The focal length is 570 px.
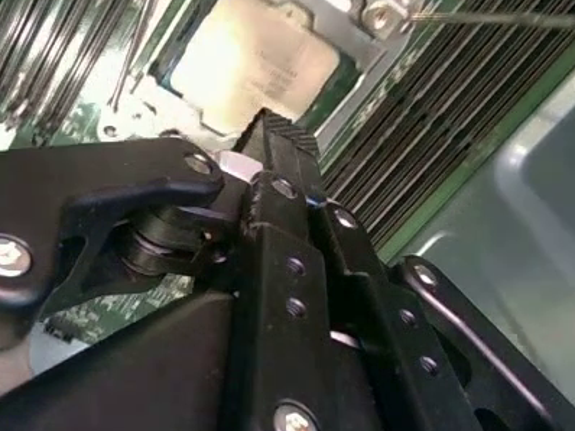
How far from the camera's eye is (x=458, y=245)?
0.211 metres

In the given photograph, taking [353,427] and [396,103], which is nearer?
[353,427]

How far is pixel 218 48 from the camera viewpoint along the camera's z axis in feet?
0.581

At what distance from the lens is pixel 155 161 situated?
0.354ft

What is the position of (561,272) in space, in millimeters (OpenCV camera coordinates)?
(78, 16, 171)

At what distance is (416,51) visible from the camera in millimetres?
190

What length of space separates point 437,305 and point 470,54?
0.350 feet

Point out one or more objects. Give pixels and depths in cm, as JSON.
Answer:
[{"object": "cpu", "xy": [254, 60], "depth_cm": 18.0}]

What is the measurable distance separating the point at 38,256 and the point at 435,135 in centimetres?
16.2

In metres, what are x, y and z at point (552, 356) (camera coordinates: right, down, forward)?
(0.070, 0.037, 0.160)

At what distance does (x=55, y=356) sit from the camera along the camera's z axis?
0.868 feet

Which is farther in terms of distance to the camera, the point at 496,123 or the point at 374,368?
the point at 496,123

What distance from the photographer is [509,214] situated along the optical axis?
19.8cm

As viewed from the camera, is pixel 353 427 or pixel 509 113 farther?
pixel 509 113

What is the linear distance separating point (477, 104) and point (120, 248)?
142 mm

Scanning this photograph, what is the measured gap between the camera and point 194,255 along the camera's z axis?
117mm

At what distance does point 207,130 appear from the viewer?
194 millimetres

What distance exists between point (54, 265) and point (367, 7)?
0.453 feet
